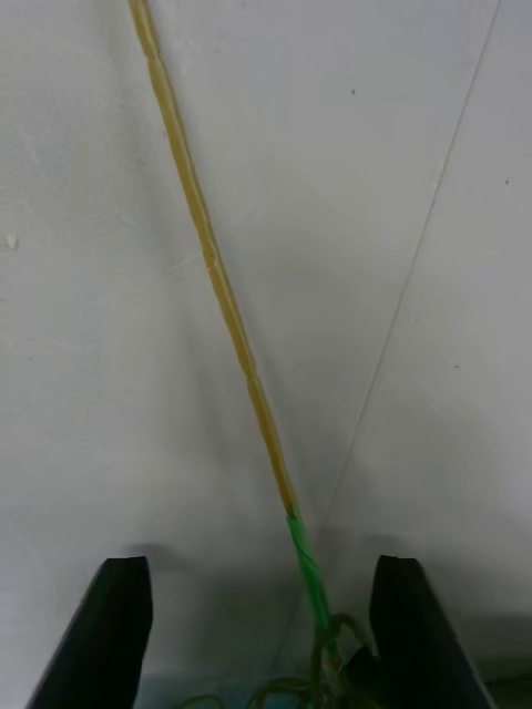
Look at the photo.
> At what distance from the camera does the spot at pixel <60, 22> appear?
6.6 centimeters
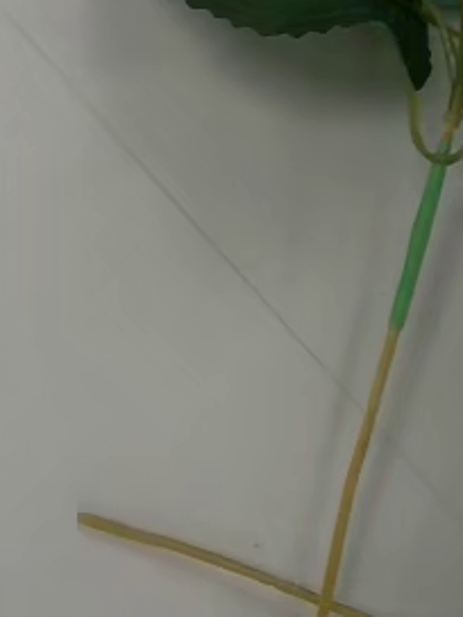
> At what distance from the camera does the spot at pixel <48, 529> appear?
22.5 centimeters
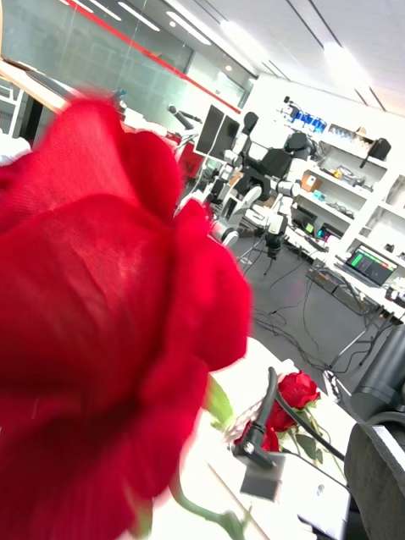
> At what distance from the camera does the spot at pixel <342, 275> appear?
274.6 centimeters
